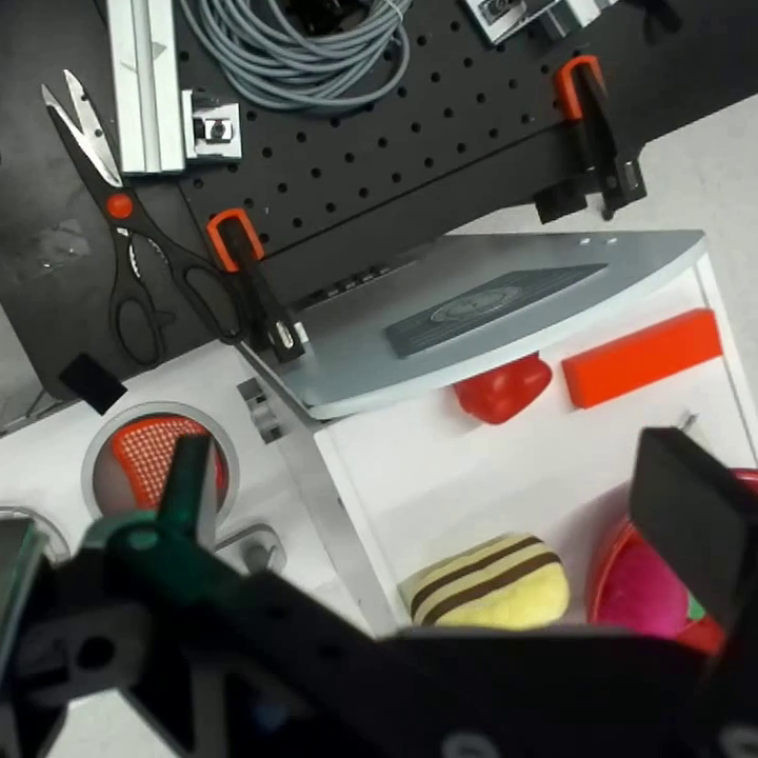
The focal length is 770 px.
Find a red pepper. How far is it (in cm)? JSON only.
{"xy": [502, 391], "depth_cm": 41.1}
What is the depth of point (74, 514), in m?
0.79
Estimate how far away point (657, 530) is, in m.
0.15
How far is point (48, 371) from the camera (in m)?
0.52
